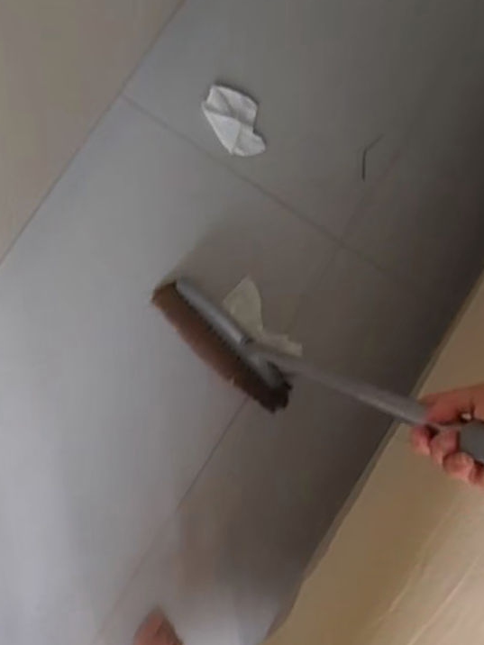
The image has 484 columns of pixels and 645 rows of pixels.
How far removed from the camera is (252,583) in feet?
3.884

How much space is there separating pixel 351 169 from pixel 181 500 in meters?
0.747

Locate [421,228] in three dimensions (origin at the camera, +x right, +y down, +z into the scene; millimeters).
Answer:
(365, -183, 1484)

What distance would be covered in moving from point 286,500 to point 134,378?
0.369 metres

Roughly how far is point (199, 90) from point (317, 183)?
0.298 meters

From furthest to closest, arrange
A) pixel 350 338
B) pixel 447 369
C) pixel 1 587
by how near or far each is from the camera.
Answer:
pixel 350 338
pixel 1 587
pixel 447 369

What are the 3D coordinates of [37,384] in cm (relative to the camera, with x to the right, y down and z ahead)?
(-37.6, 11.2, 117.6)

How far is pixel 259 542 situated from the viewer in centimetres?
121.0

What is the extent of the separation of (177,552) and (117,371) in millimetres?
359

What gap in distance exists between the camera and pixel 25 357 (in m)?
1.178

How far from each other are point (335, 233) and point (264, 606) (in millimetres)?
764

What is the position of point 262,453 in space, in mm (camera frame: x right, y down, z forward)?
(39, 252, 1250)

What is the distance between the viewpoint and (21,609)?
1.093 meters

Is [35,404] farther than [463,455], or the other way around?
[35,404]

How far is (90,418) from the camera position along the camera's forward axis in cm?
119.1

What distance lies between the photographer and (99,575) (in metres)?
1.116

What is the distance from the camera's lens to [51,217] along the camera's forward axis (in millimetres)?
1211

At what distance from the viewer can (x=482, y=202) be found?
59.50 inches

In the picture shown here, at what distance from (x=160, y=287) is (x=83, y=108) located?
0.338 meters

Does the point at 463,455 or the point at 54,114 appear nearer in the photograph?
the point at 463,455

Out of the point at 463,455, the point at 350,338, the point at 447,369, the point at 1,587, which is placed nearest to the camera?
the point at 463,455

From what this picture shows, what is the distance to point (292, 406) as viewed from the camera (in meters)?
1.263

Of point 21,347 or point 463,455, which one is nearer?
point 463,455
